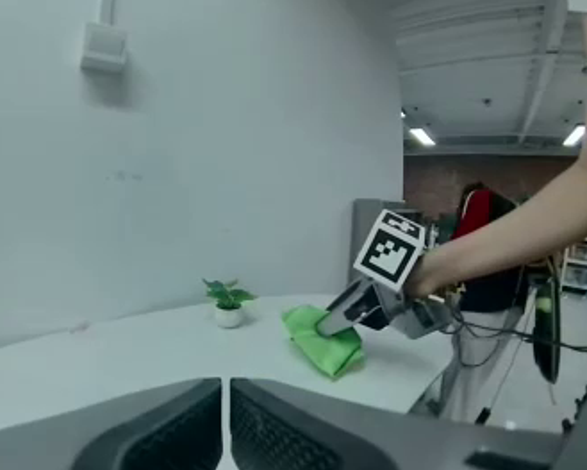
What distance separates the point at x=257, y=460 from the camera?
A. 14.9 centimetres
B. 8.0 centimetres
B. 8.0 centimetres
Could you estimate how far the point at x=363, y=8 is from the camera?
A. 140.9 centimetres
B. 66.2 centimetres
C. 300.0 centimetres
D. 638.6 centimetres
A. 140.9 centimetres
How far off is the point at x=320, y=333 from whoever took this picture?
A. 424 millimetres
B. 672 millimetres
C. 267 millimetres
A. 424 millimetres
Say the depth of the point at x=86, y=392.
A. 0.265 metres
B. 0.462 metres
A. 0.265 metres
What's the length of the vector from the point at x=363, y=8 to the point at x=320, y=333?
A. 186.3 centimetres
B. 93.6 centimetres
A. 186.3 centimetres
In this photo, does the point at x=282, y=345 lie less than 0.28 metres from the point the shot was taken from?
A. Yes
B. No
B. No
